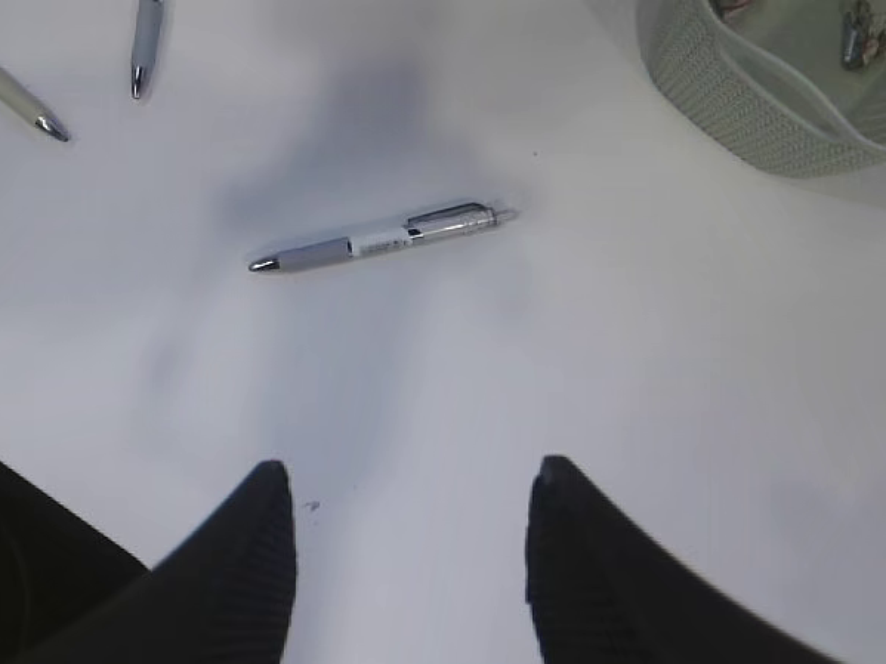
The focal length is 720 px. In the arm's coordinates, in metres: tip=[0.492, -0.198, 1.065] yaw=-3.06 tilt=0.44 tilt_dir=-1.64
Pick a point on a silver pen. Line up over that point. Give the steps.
Silver pen: pixel (463, 221)
Going straight down, the gripper lands at: (362, 378)
Error right in the picture ≈ 0.055 m
Error up in the picture ≈ 0.087 m
Picture right, in the arm's axes = (cos(yaw), sin(yaw)) = (cos(-3.06), sin(-3.06)) = (-0.997, -0.082)
Picture up, in the arm's axes = (-sin(yaw), cos(yaw)) = (0.082, -0.997)
Move = error right * picture right + error up * picture up = 0.055 * (-0.997, -0.082) + 0.087 * (0.082, -0.997) = (-0.048, -0.091) m
Target = tip + move = (0.492, -0.198) + (-0.048, -0.091) = (0.444, -0.289) m
Distance to move = sqrt((-0.048)^2 + (-0.091)^2) = 0.103 m
Lined up already (within 0.02 m)? 0.103 >= 0.02, so no
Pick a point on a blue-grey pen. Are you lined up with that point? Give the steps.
Blue-grey pen: pixel (141, 65)
Going straight down, the gripper lands at: (362, 378)
Error right in the picture ≈ -0.119 m
Error up in the picture ≈ 0.169 m
Picture right, in the arm's axes = (cos(yaw), sin(yaw)) = (cos(-3.06), sin(-3.06)) = (-0.997, -0.082)
Picture up, in the arm's axes = (-sin(yaw), cos(yaw)) = (0.082, -0.997)
Move = error right * picture right + error up * picture up = -0.119 * (-0.997, -0.082) + 0.169 * (0.082, -0.997) = (0.133, -0.159) m
Target = tip + move = (0.492, -0.198) + (0.133, -0.159) = (0.625, -0.357) m
Distance to move = sqrt(0.133^2 + (-0.159)^2) = 0.207 m
Lined up (within 0.02 m)? 0.207 >= 0.02, so no
